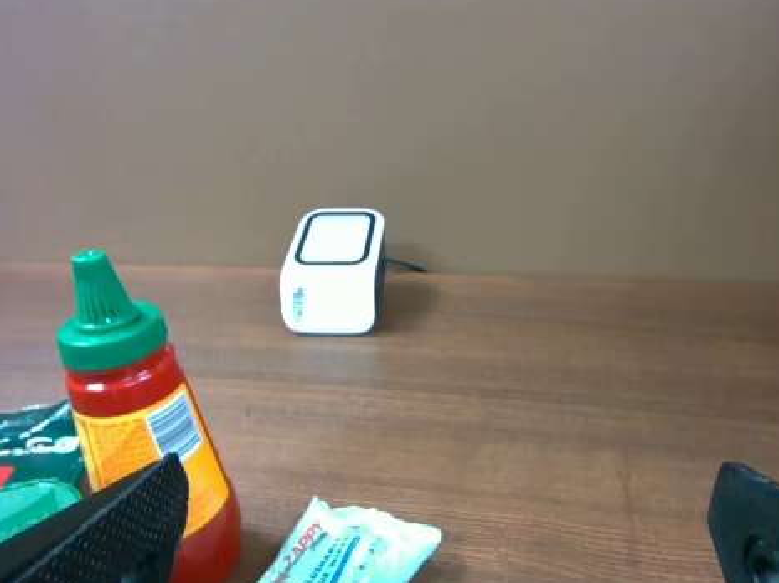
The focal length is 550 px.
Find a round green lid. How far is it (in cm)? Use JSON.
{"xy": [113, 332], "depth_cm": 22.0}
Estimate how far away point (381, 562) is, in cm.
26.1
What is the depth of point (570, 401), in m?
0.419
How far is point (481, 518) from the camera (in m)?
0.320
